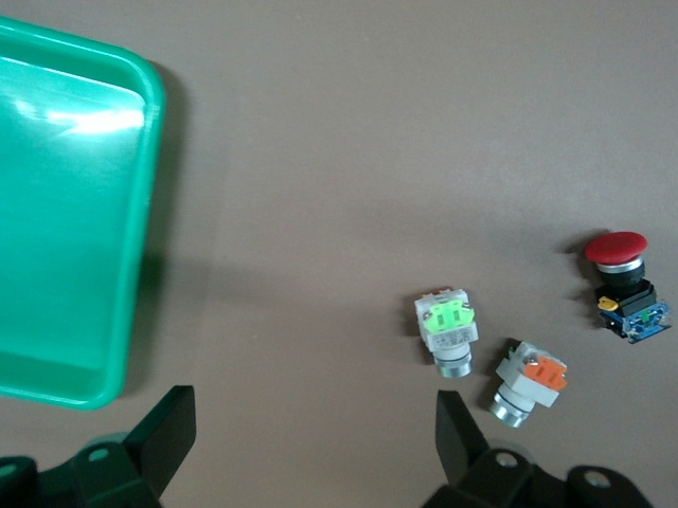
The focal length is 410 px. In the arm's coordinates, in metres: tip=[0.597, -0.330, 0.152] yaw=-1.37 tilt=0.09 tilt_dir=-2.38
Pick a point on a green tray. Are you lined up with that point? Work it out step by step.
Green tray: at (83, 101)
Where the gripper would land: (318, 306)
Gap right in the picture: about -0.154 m
Gap up in the picture: about 0.150 m
Picture right, in the arm's axes = (cos(yaw), sin(yaw)) = (cos(-1.37), sin(-1.37)) = (0.199, -0.980)
Picture up, in the arm's axes = (-sin(yaw), cos(yaw)) = (0.980, 0.199)
Move = gap right * picture right + gap up * picture up = -0.154 * (0.199, -0.980) + 0.150 * (0.980, 0.199) = (0.116, 0.181) m
Target = tip + move = (0.597, -0.330) + (0.116, 0.181) = (0.713, -0.149) m
Length of the move = sqrt(0.116^2 + 0.181^2) = 0.215 m
Lined up (within 0.02 m)? 0.215 >= 0.02, so no
